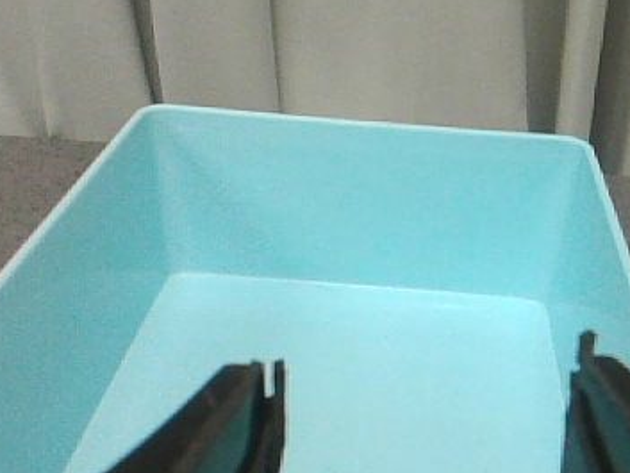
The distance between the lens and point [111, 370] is 439 millimetres.
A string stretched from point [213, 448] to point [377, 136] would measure 378 millimetres.
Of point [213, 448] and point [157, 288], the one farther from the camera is point [157, 288].
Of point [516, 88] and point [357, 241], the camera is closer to point [357, 241].
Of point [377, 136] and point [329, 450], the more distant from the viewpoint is point [377, 136].
